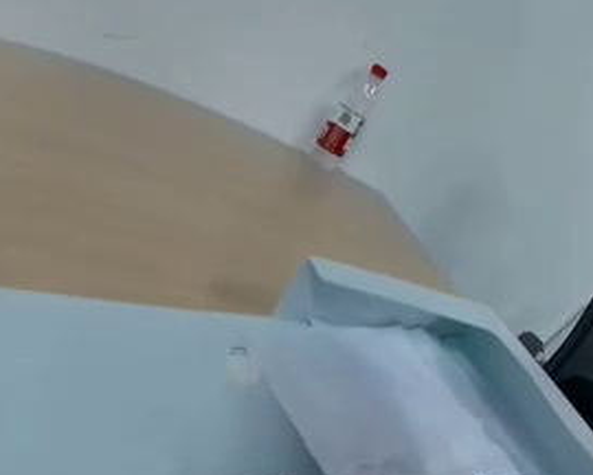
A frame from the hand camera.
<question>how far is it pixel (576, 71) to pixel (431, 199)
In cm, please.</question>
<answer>53.1 centimetres</answer>
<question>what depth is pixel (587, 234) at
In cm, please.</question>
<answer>97.8 centimetres</answer>
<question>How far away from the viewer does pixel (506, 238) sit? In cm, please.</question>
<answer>93.9 centimetres</answer>
